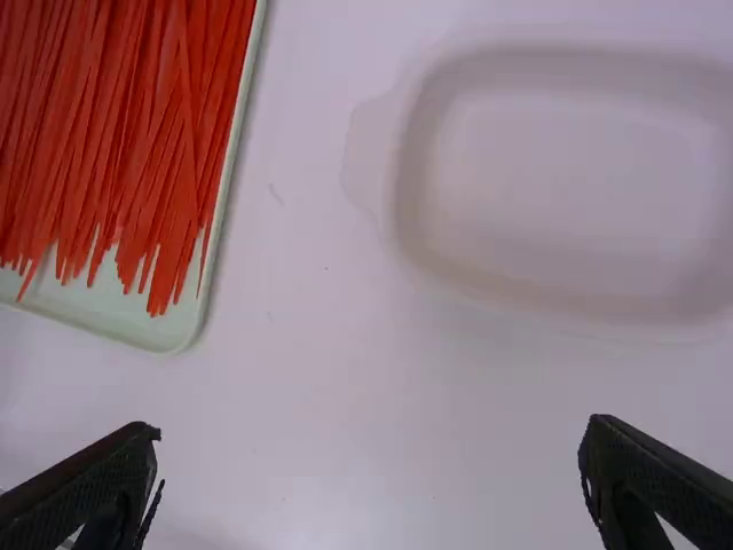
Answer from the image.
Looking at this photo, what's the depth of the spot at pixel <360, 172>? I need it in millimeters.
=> Approx. 246 millimeters.
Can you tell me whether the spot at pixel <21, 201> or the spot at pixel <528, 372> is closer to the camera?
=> The spot at pixel <528, 372>.
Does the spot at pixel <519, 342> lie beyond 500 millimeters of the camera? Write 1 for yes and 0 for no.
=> 0
